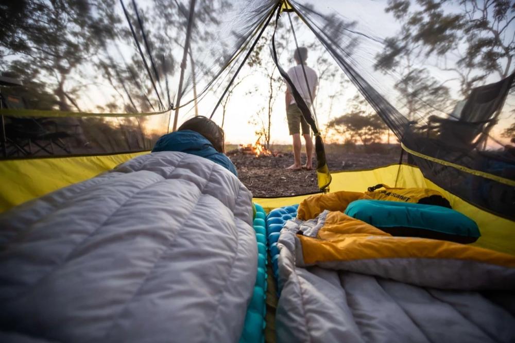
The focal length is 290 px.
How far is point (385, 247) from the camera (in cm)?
65.2
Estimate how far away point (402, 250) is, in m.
0.642
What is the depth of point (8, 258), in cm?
46.0
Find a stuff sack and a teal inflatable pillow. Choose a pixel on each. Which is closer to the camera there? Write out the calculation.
Stuff sack: pixel (408, 195), depth: about 97.8 cm
Teal inflatable pillow: pixel (415, 220), depth: about 78.8 cm
Depths: 78.8 < 97.8
Closer to the camera: teal inflatable pillow
